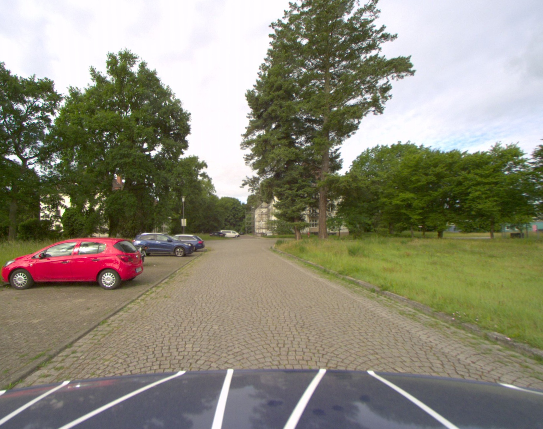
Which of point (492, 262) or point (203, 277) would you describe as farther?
point (492, 262)

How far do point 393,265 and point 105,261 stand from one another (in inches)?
423

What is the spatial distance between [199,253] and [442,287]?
17108 mm

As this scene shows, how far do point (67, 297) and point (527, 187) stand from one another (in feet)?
111

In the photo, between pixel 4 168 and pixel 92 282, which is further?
pixel 4 168

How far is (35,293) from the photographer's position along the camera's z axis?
22.4 ft

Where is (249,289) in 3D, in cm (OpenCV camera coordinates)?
(-69, 212, 754)

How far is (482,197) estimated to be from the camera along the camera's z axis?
31.5 meters

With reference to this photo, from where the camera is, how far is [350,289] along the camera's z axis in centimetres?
848

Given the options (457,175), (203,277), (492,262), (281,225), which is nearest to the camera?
(203,277)

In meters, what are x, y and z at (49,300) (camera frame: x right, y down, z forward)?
(-5.79, 2.21, 6.15)

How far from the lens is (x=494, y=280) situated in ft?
30.1

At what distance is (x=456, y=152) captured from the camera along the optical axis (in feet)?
117

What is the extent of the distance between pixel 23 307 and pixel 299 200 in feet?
86.3

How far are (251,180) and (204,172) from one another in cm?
4335

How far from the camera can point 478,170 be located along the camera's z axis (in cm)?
3283

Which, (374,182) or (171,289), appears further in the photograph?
(374,182)

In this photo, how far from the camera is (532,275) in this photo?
32.7 feet

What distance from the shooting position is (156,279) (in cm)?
955

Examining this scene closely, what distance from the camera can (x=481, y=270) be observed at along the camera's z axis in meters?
11.2

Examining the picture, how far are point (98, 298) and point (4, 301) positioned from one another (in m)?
2.27

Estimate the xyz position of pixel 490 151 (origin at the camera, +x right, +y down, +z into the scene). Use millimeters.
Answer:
(22575, -6491, 33400)

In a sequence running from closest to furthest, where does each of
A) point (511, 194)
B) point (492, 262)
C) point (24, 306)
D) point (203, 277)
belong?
1. point (24, 306)
2. point (203, 277)
3. point (492, 262)
4. point (511, 194)
